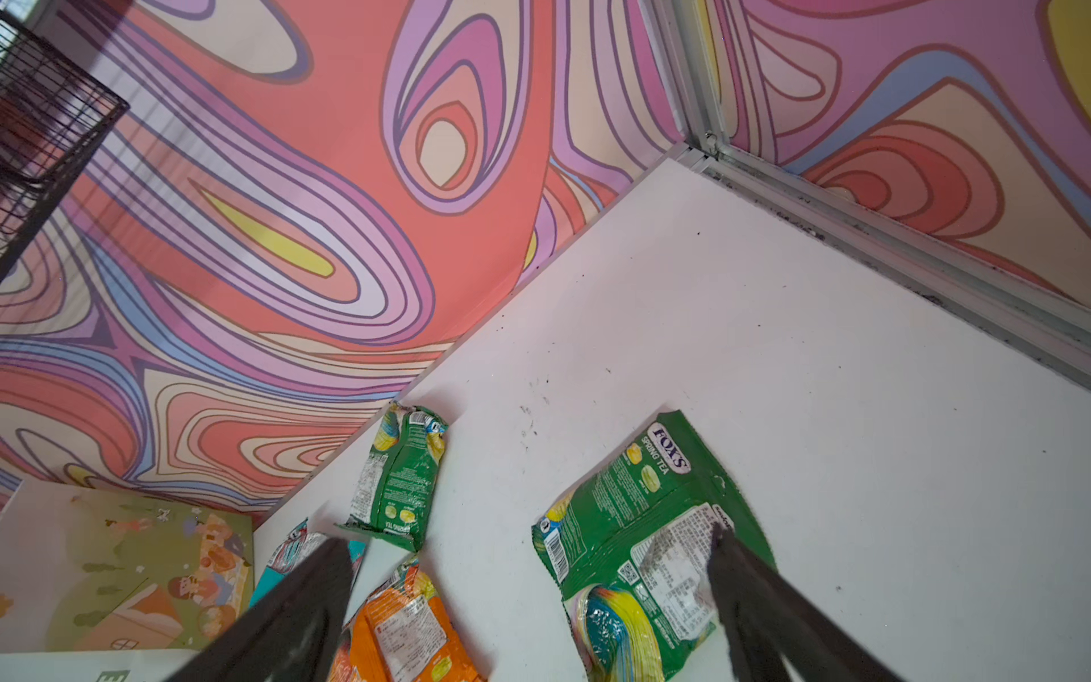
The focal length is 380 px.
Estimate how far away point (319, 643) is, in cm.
8.2
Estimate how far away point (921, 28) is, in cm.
23.1
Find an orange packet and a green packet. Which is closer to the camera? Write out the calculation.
Orange packet: at (399, 643), depth ≈ 34.1 cm
Green packet: at (623, 538), depth ≈ 27.7 cm
Comparison: 27.7 < 34.1
Closer to the camera: green packet
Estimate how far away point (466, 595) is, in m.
0.363
